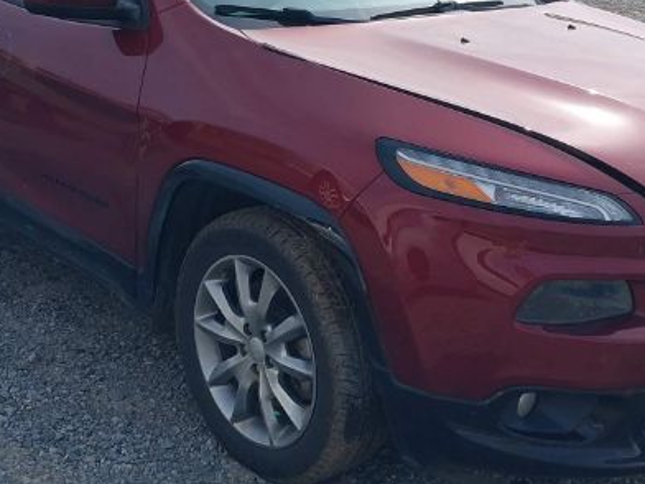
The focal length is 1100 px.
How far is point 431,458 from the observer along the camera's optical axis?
293cm

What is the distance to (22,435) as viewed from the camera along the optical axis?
352 centimetres

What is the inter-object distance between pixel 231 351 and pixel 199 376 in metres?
0.14

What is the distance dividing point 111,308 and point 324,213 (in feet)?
6.02

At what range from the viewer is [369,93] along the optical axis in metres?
2.91

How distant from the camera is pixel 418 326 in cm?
277

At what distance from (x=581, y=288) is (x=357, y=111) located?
0.73 metres

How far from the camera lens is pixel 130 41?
134 inches

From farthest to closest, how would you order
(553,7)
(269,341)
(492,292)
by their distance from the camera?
(553,7) > (269,341) > (492,292)

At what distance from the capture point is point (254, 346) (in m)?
3.19

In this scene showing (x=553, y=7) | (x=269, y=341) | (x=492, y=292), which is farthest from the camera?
(x=553, y=7)

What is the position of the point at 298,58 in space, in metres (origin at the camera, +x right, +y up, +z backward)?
(-0.07, 0.52, -3.08)

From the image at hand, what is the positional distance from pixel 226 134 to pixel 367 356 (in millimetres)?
737

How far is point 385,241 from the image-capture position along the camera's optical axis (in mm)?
2753

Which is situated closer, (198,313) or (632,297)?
(632,297)

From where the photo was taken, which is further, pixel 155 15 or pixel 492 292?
pixel 155 15

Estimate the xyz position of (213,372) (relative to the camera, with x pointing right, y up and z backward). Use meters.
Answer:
(-0.33, -0.39, -3.34)

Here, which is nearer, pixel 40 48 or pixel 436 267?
pixel 436 267

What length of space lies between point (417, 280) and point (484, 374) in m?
0.28

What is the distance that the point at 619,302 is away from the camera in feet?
8.78

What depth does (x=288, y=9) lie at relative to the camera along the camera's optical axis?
344 centimetres

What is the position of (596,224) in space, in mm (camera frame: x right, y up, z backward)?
(653, 43, -2645)

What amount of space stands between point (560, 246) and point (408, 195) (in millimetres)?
384
